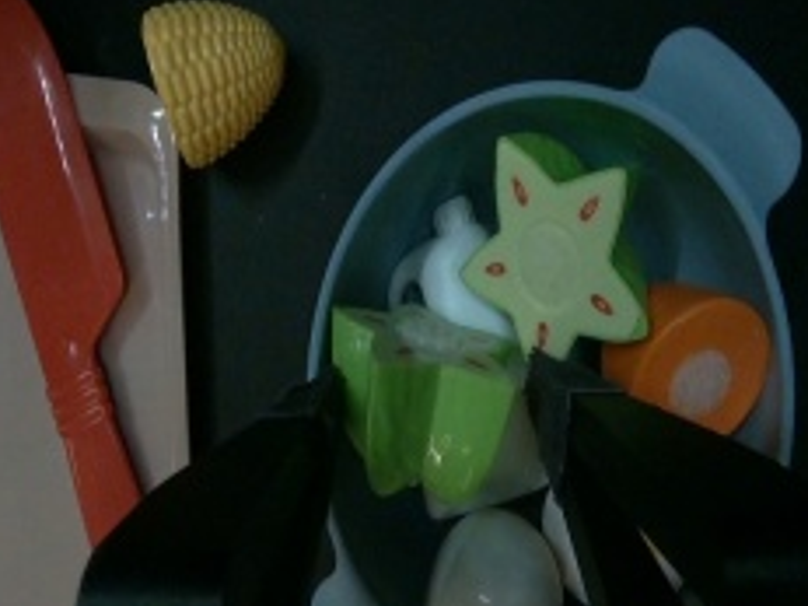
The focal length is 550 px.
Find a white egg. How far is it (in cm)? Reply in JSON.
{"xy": [491, 593], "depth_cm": 13.6}
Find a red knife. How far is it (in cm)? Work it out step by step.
Pixel: (68, 225)
Edge pixels: (8, 253), (105, 224)
Apparent span = sqrt((105 - 8)^2 + (253 - 224)^2) = 101 px
Physical span ≈ 3.7 cm
Distance from the camera = focal length * physical span / apparent span = 550 * 3.7 / 101 = 20.1 cm
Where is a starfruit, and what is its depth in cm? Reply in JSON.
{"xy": [554, 243], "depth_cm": 13.9}
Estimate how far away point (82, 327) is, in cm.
19.2
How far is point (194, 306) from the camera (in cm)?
19.6
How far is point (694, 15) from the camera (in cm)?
17.3
